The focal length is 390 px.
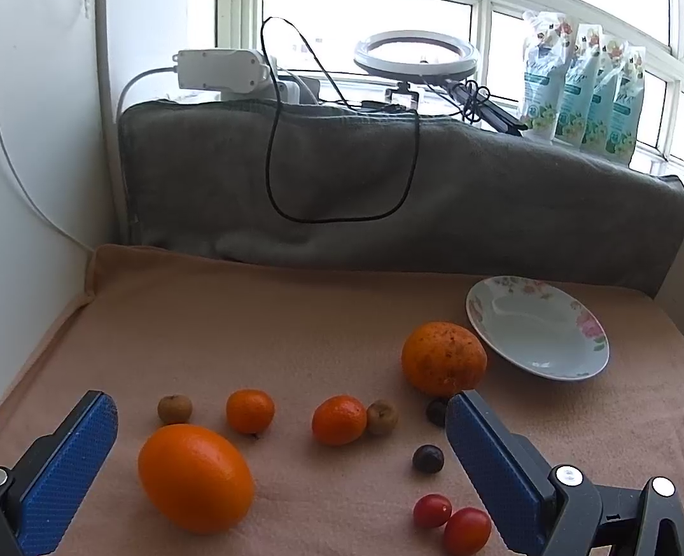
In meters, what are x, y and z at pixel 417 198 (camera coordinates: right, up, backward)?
(0.084, 0.086, -0.421)

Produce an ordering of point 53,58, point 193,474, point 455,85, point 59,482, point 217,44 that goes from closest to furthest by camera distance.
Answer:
1. point 59,482
2. point 193,474
3. point 53,58
4. point 455,85
5. point 217,44

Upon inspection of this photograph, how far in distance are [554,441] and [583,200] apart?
11.97 inches

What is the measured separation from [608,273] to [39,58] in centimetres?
75.2

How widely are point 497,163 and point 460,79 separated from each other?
29.7cm

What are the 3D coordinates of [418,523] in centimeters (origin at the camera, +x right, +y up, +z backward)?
(5.6, -16.0, -21.8)

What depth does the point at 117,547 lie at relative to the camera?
0.17 metres

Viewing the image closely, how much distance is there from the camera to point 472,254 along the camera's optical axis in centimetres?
46.2

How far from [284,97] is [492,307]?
0.33 metres

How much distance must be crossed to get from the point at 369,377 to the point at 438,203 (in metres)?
0.20

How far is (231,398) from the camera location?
278 millimetres

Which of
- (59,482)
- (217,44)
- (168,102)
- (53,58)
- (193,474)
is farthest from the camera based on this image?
(217,44)

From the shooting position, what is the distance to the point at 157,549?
0.595ft

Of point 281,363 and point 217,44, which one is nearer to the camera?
point 281,363

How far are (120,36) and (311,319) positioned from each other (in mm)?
412

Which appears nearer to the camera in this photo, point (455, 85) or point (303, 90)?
point (303, 90)

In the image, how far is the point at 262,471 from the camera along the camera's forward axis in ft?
0.82

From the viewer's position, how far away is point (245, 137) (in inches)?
15.41

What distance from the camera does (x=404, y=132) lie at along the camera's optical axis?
40.0 cm

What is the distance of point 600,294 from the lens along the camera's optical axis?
1.616 feet

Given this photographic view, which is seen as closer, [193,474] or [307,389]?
[193,474]

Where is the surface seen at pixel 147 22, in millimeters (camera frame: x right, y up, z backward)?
(-254, 358, -407)

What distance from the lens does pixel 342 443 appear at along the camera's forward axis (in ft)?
0.88
